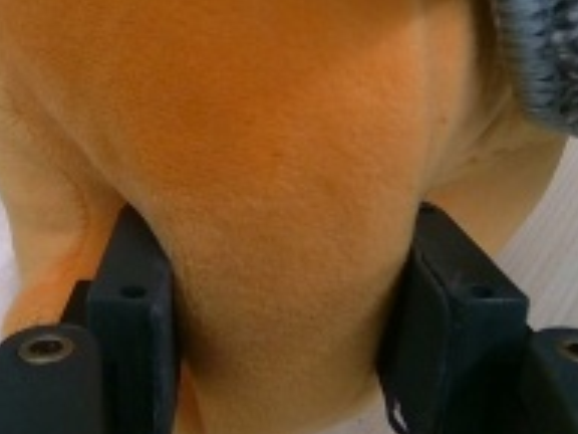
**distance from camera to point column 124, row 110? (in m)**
0.076 meters.

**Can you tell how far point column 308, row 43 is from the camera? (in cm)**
8.6 centimeters.

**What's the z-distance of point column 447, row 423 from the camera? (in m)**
0.078 meters.

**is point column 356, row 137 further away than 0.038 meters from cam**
Yep.

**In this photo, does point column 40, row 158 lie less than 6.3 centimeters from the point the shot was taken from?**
Nope.

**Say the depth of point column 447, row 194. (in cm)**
11.4 centimeters.

